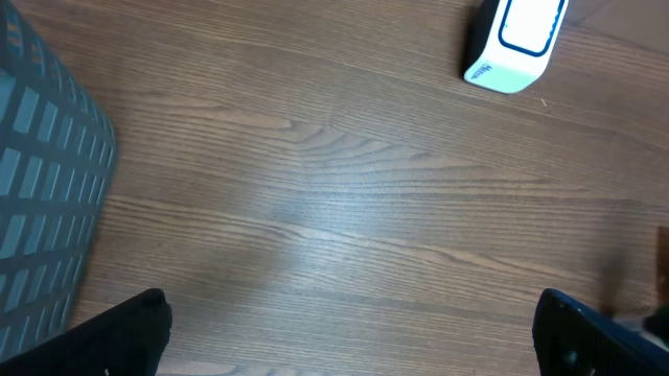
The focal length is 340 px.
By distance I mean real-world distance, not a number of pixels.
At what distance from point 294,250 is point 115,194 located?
20.3 cm

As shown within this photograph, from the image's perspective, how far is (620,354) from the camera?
65mm

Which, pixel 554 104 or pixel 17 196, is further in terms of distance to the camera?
pixel 554 104

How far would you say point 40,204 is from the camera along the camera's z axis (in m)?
0.220

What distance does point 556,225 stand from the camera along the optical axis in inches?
18.77

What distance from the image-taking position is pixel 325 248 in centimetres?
40.5

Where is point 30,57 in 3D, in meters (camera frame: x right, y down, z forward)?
(-0.174, -0.075, 0.192)

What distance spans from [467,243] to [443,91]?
0.680 ft

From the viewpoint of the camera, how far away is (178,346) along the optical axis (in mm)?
361

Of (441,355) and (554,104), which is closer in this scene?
(441,355)

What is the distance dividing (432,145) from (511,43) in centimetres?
15.4

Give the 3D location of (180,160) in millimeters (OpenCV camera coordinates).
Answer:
(-176, -33, 381)

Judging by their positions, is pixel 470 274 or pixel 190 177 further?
pixel 470 274

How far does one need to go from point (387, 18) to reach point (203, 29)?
0.236 metres

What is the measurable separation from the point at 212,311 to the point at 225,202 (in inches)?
4.78

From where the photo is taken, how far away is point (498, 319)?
1.454ft

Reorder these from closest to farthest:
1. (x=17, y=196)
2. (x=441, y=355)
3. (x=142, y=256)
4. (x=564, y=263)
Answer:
(x=17, y=196) → (x=142, y=256) → (x=441, y=355) → (x=564, y=263)

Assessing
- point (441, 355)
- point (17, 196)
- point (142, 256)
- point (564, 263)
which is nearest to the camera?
point (17, 196)

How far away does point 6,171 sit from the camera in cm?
18.2

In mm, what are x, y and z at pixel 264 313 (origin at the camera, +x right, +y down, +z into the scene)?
(-81, 141, 383)

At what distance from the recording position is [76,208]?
27.4 cm

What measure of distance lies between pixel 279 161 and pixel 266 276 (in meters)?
0.134

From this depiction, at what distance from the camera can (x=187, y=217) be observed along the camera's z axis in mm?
376
